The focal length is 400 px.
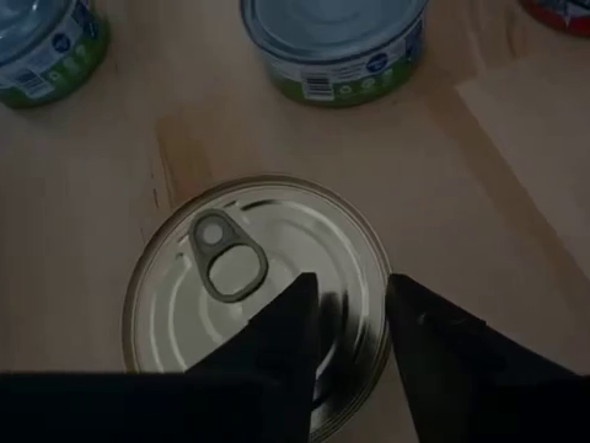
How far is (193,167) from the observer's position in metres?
0.196

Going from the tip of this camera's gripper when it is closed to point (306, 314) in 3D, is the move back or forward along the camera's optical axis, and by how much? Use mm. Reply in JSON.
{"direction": "back", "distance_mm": 30}

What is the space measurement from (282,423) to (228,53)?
206 mm

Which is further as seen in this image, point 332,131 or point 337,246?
point 332,131

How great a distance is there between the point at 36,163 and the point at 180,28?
109mm

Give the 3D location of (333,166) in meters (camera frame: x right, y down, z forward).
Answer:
(0.018, -0.024, 0.178)

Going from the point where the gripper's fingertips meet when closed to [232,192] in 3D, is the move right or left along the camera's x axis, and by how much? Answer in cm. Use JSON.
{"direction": "left", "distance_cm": 3.8}

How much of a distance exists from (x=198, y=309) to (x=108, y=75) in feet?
0.562

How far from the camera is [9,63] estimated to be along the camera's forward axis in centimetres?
20.9

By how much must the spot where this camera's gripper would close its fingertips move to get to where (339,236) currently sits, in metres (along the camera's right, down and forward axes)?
(-0.004, -0.015, 0.017)

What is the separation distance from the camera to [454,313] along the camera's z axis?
0.078m

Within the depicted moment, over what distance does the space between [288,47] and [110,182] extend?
0.365 ft

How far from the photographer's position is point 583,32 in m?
0.168

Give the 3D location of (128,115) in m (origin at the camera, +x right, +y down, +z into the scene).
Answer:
(-0.089, -0.057, 0.220)

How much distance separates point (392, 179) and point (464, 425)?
0.394 ft

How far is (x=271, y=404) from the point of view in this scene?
47 mm

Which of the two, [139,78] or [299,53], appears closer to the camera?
[299,53]

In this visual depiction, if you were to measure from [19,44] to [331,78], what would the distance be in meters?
0.162

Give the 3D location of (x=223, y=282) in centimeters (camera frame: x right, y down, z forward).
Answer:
(-2.3, 1.9, 12.8)

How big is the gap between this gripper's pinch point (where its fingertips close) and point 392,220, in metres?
0.062

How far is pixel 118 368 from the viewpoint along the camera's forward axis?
0.553ft

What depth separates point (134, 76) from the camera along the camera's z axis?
229 mm

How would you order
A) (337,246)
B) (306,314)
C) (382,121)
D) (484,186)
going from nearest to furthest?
(306,314), (337,246), (484,186), (382,121)

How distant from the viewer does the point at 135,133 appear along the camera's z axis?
0.700 feet

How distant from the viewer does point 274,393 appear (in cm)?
4.8

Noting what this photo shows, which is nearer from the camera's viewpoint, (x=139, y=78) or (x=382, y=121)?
(x=382, y=121)

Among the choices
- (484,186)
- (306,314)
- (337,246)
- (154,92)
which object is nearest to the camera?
(306,314)
